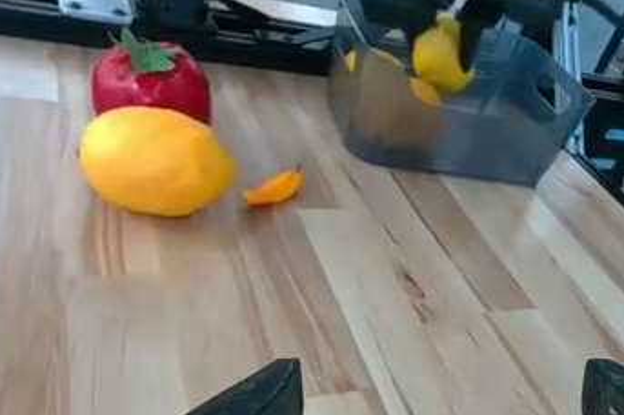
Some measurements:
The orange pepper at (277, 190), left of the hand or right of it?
That's left.
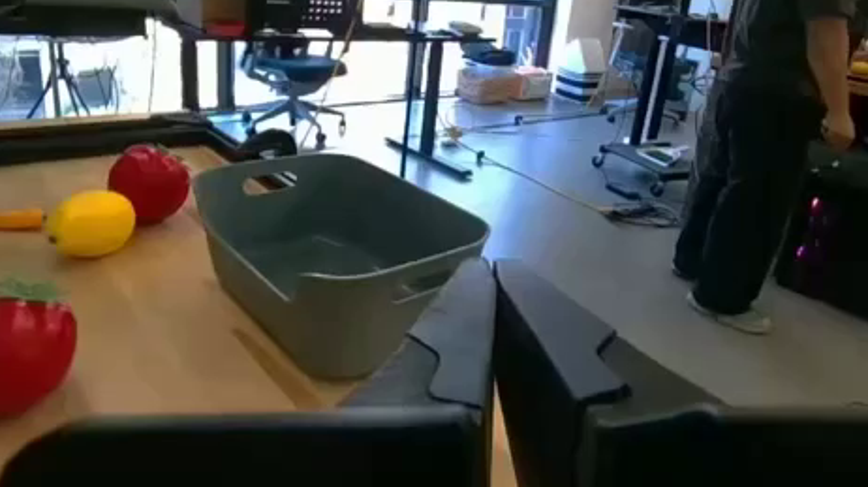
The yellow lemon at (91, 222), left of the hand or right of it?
That's left.
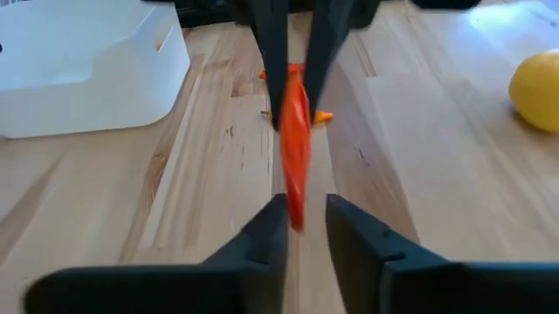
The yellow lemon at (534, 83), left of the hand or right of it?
That's right.
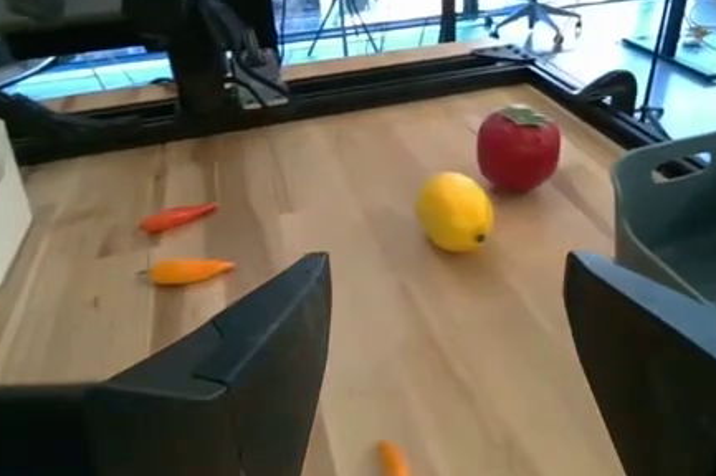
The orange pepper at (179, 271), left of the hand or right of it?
That's left.
